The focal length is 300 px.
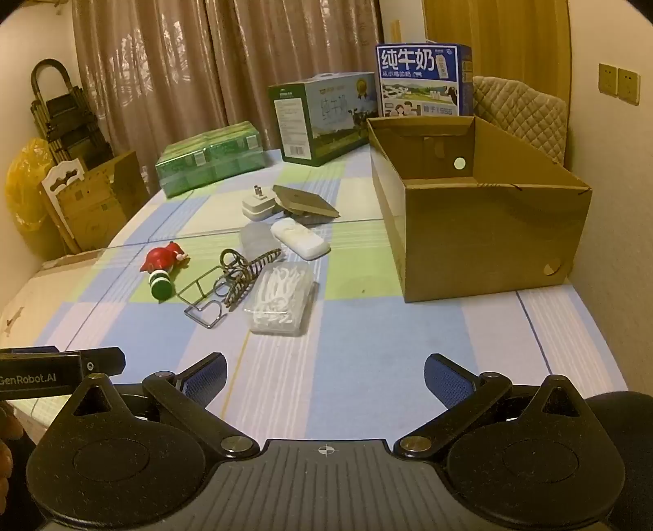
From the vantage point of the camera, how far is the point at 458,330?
0.28 metres

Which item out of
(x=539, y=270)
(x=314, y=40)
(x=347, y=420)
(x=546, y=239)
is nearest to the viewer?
(x=347, y=420)

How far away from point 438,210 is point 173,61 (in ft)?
5.97

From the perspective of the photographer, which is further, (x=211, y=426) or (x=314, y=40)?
(x=314, y=40)

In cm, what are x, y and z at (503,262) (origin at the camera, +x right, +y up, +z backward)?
(18.2, 2.2, -27.5)

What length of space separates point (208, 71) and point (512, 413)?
182.7 centimetres

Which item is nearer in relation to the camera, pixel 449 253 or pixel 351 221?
pixel 449 253

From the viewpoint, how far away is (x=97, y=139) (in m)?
1.48

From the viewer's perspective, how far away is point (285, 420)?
23.2 cm

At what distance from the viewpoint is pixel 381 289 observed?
13.35 inches

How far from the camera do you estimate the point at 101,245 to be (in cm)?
118.1

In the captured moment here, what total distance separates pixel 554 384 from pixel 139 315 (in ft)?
1.41

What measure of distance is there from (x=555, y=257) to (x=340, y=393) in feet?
0.89

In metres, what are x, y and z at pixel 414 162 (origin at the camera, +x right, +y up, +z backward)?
(0.170, 0.228, -0.531)

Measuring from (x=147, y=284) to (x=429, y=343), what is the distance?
40.0 cm

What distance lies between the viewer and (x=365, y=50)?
1.24 m

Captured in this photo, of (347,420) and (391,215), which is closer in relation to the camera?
(347,420)

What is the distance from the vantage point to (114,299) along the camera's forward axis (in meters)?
0.39

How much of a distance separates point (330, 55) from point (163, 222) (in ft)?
4.10

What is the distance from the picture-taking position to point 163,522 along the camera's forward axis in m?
0.03

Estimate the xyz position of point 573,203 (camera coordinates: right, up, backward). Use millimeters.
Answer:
(248, 80, -223)

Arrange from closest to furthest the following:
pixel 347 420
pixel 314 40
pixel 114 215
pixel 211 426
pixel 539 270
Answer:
pixel 211 426
pixel 347 420
pixel 539 270
pixel 114 215
pixel 314 40

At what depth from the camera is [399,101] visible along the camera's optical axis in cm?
65.4
